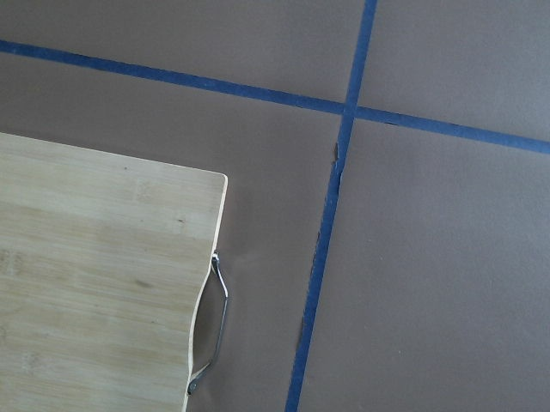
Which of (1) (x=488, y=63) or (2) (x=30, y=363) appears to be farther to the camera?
(1) (x=488, y=63)

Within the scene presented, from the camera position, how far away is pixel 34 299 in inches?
12.37

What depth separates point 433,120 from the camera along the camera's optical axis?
33.7 centimetres

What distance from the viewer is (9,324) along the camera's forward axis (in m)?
0.313

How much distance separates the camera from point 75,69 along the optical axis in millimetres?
336

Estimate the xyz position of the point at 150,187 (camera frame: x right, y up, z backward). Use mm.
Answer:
(-101, 14, -322)

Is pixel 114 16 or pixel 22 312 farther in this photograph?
pixel 114 16

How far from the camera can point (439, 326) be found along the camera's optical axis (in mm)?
334

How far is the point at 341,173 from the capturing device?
1.102ft

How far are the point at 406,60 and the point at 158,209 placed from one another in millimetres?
242

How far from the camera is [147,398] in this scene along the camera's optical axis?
0.315 metres

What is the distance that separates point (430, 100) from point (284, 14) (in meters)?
0.144

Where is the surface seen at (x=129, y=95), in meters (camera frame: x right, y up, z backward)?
(-0.124, 0.092, -0.336)

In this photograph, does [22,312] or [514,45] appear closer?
[22,312]

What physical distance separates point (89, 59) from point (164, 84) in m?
0.067

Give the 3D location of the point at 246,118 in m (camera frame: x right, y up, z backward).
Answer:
(-0.025, 0.073, -0.336)

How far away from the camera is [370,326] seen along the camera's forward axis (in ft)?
1.095

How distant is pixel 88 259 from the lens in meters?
0.317

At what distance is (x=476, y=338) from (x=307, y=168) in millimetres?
202

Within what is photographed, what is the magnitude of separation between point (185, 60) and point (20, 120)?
148mm

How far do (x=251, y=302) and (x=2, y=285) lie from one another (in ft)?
0.651
